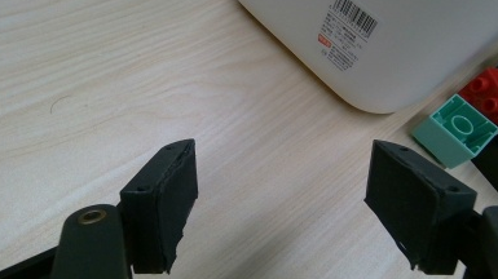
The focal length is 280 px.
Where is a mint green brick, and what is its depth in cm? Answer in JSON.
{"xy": [457, 131], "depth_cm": 16.0}
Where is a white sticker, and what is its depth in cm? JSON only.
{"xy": [349, 26], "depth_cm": 13.8}
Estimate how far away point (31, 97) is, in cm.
15.5
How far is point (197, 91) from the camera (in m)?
0.173
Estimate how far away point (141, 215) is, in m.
0.068
